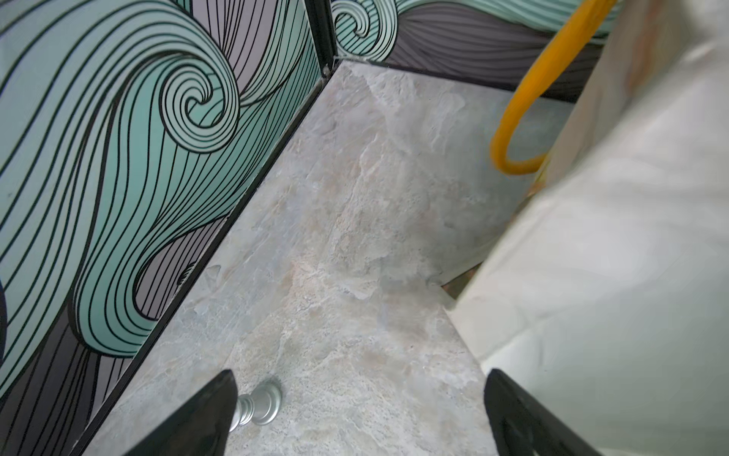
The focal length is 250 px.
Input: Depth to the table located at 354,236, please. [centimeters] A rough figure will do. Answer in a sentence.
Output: Relative to the camera, the table located at 354,236 sits at a depth of 31 cm.
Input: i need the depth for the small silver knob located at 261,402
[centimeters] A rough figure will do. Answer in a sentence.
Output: The z-distance from the camera to the small silver knob located at 261,402 is 24 cm.
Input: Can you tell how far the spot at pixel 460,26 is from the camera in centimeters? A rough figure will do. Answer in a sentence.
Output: The image puts the spot at pixel 460,26 at a depth of 37 cm.
